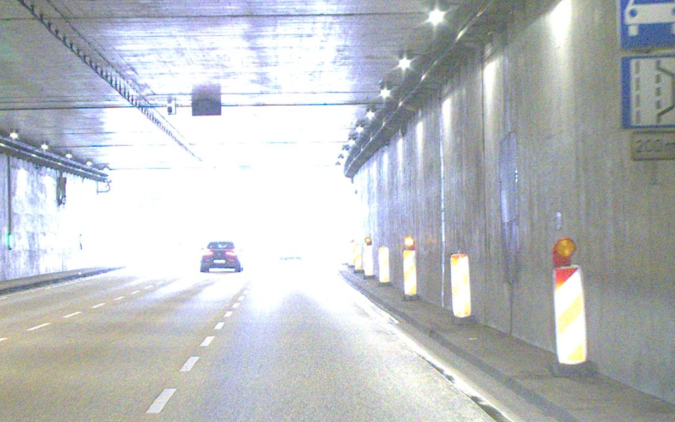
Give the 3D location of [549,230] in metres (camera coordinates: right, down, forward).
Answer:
(2.81, 0.25, 28.06)

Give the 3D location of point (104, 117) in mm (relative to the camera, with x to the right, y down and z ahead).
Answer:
(-6835, -2717, 61886)

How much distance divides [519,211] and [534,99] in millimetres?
2986

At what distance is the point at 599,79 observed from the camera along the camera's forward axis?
2307 cm

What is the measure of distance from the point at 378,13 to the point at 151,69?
11100 millimetres

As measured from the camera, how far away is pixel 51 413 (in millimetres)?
19167

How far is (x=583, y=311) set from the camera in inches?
858

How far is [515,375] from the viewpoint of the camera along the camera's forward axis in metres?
23.3

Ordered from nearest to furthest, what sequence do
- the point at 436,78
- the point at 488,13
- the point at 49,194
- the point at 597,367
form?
the point at 597,367 → the point at 488,13 → the point at 436,78 → the point at 49,194

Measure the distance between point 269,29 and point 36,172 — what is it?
38.2 m

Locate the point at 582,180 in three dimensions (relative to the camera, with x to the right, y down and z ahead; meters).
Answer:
(2.85, -0.35, 24.65)

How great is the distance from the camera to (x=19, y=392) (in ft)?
71.3

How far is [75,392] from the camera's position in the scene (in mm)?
21691

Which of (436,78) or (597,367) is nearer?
(597,367)

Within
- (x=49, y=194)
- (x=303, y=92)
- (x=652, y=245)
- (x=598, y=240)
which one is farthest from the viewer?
(x=49, y=194)

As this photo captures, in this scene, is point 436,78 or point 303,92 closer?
point 436,78

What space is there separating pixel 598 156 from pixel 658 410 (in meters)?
5.89

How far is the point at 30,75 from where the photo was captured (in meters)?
45.2

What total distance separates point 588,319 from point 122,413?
208 inches

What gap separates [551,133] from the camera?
2769 centimetres

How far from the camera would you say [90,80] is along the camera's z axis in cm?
4755

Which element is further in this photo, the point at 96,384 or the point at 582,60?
the point at 582,60

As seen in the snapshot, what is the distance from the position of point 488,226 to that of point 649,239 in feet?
56.9
